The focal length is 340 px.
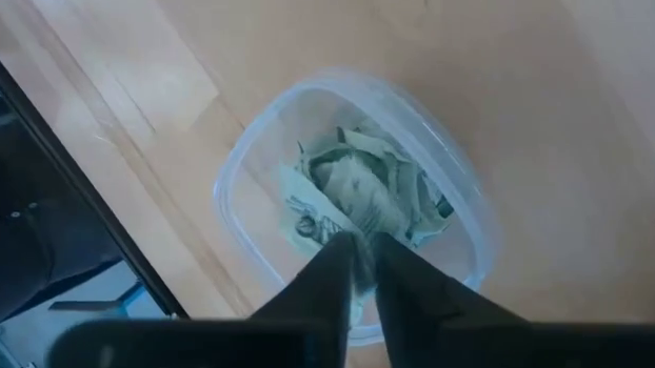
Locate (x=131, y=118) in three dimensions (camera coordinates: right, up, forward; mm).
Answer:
(-131, 44, 229)

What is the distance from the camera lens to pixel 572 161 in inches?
4.50

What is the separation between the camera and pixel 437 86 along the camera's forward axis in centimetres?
12.6

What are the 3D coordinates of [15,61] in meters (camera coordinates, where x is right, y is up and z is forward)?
(-0.250, 0.098, 0.274)

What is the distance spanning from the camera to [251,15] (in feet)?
0.504

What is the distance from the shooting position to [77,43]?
22.5 cm

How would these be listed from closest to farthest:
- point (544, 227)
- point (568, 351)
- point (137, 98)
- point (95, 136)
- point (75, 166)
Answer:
1. point (568, 351)
2. point (544, 227)
3. point (137, 98)
4. point (95, 136)
5. point (75, 166)

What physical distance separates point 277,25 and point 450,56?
7.5cm

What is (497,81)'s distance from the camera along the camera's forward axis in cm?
11.6

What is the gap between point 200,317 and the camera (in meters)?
0.290

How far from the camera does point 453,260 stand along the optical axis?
156 mm

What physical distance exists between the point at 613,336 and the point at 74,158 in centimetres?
35.7

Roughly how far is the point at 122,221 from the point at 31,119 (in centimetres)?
11.8

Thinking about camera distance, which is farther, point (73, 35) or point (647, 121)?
point (73, 35)

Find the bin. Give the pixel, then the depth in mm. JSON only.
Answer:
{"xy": [245, 170], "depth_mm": 194}

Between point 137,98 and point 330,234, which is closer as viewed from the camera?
point 330,234

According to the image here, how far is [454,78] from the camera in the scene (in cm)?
12.2

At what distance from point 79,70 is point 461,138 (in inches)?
10.06
